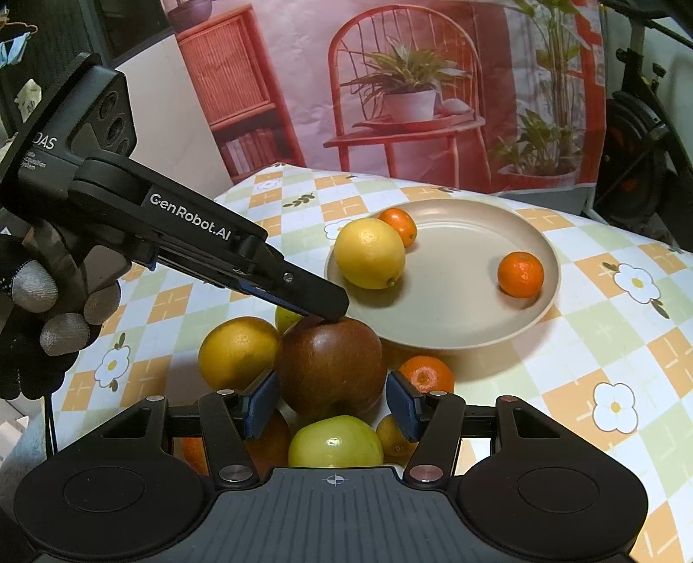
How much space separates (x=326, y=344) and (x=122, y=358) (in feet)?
0.887

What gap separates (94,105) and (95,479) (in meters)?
0.154

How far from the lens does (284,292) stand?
0.487 feet

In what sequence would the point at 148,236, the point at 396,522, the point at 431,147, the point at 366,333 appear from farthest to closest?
the point at 431,147
the point at 366,333
the point at 148,236
the point at 396,522

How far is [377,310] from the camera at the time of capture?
0.825ft

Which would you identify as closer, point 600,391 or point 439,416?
point 439,416

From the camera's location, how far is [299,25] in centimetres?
55.3

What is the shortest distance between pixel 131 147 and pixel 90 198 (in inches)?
4.61

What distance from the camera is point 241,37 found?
0.560 metres

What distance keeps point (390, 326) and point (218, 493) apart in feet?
0.642

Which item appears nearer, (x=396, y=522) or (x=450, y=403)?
(x=396, y=522)

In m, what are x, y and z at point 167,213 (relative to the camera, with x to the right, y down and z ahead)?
(-0.059, -0.032, 0.102)

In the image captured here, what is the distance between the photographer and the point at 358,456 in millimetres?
136

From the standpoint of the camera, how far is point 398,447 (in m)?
0.156

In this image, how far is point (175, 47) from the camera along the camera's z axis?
74.3 cm

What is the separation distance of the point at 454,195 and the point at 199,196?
0.350 metres

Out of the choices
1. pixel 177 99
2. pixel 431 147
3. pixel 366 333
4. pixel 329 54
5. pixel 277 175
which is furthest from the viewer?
pixel 177 99

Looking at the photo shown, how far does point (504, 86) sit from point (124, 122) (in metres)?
0.929

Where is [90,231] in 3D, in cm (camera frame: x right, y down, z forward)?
(-11.5, -3.4, 12.0)

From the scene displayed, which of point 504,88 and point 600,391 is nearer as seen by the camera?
point 600,391

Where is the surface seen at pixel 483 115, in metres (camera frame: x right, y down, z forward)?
(0.421, -0.521, 0.717)

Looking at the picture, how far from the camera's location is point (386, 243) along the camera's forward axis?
0.237m

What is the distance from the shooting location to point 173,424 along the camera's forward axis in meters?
0.083
